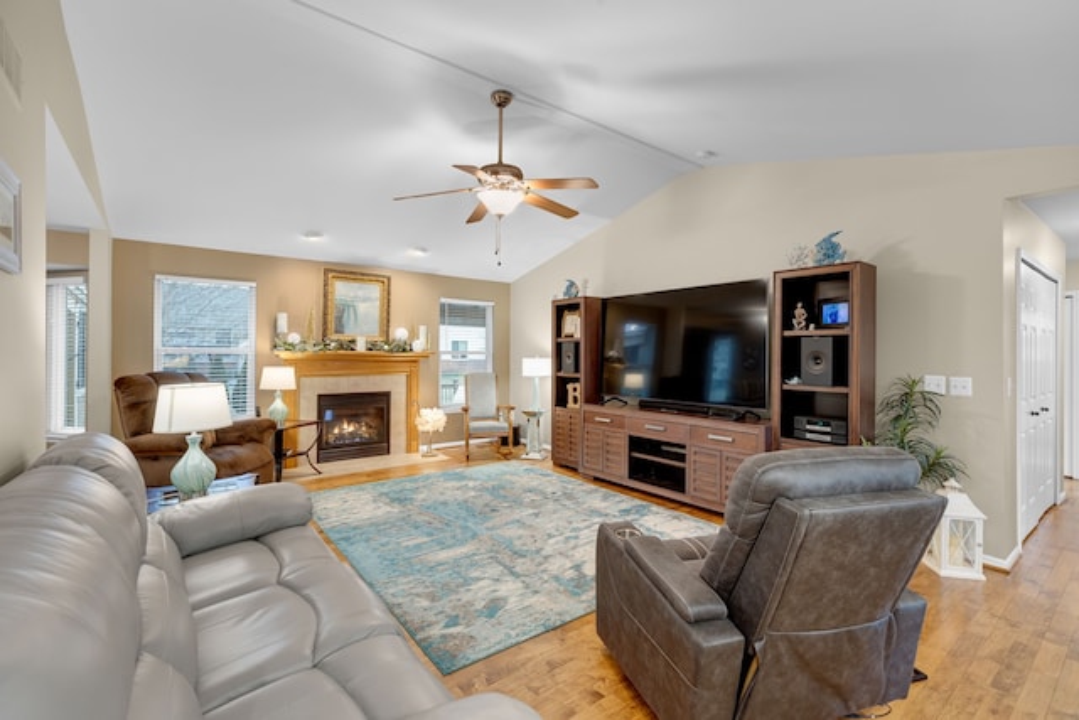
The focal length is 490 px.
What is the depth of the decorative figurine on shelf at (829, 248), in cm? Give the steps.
Endpoints: (832, 231), (832, 264)
Physical span: about 23.4 cm
Span in pixels = 264 - 231 = 33 px
Distance = focal length * physical span / span in pixels = 490 * 23.4 / 33 = 347.5 cm
